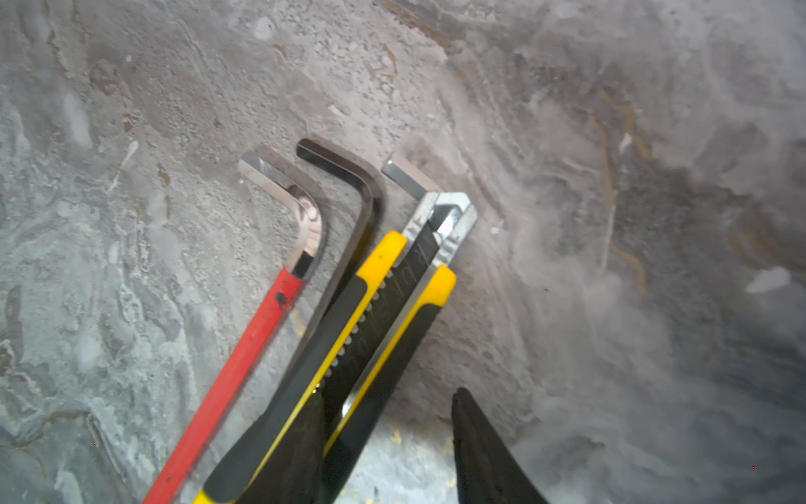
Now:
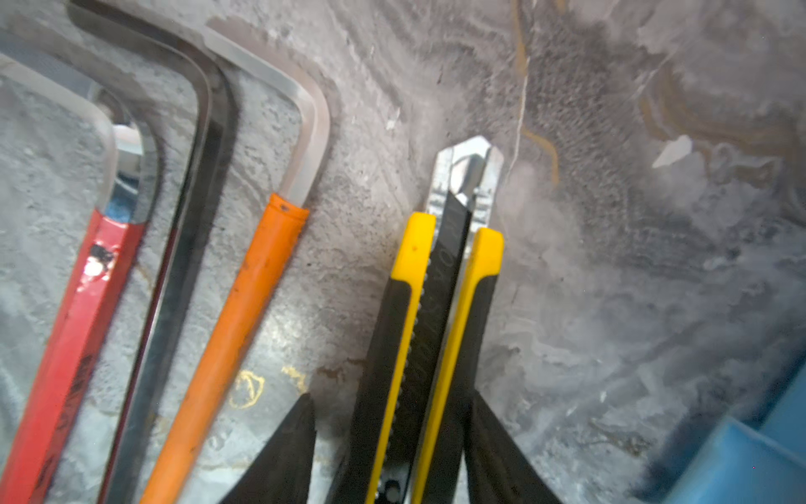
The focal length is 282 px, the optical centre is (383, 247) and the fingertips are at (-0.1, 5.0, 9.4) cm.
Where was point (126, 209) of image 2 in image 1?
[302, 270]
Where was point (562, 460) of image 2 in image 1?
out of view
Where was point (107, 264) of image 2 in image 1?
[281, 306]
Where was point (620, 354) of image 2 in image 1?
[721, 477]
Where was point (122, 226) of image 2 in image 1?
[296, 280]
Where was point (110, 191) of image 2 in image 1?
[298, 256]
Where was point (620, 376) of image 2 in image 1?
[723, 503]
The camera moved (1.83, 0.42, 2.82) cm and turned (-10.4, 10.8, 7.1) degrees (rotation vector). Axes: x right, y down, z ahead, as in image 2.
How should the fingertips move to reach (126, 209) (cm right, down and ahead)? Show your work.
Match in image 1: (302, 270)
Lens distortion: small
With the camera's turn undone = (302, 270) rotated by (10.4, -10.8, -7.1) degrees = (241, 233)
Disparity in x = 241 - 126 = 115 px
Pixels from centre = 241 - 383 = -142 px
Depth = (focal length * move right - pixels from centre * move ahead) / disparity = (282 * 1.83 - (-142) * 2.82) / 115 = (516.06 - (-400.44)) / 115 = 916.5 / 115 = 8.0 cm
Right of the camera = (x - centre x) * depth / focal length = (126 - 383) * 8.0 / 282 = -7.3 cm
Down from the camera = (y - centre y) * depth / focal length = (209 - 247) * 8.0 / 282 = -1.1 cm
Offset = (right, down, depth) - fingertips = (-7.3, -1.1, 8.0) - (-0.1, 5.0, 9.4) = (-7.2, -6.1, -1.4) cm
Between the fingers? no
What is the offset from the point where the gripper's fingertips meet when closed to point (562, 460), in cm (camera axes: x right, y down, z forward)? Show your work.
Match in image 1: out of view, so can't triangulate
Estimated depth: about 10.3 cm
Right of the camera: about 6.6 cm
Down from the camera: about 7.3 cm
Offset = (right, down, depth) - fingertips = (6.6, 7.3, 10.3) - (-0.1, 5.0, 9.4) = (6.7, 2.3, 0.9) cm
Between the fingers? no
